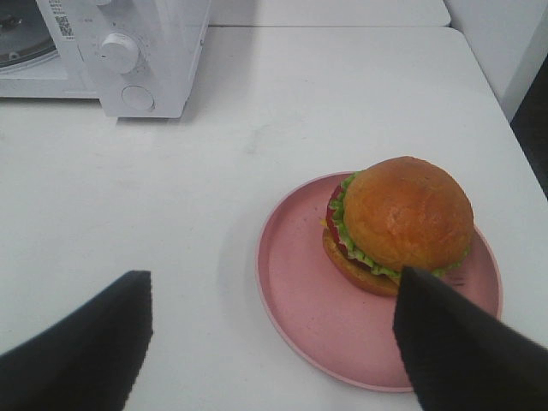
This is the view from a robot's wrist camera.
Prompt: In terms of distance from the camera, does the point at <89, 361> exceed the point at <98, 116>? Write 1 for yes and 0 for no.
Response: 0

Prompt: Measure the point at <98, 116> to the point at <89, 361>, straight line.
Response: 0.520 m

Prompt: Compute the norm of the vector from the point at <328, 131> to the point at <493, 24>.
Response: 0.292 m

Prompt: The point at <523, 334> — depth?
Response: 0.361 m

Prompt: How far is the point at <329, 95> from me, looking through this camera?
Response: 0.577 m

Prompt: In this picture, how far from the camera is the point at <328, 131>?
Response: 0.530 m

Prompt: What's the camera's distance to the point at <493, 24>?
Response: 0.598 m

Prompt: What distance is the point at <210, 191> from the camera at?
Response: 0.466 m

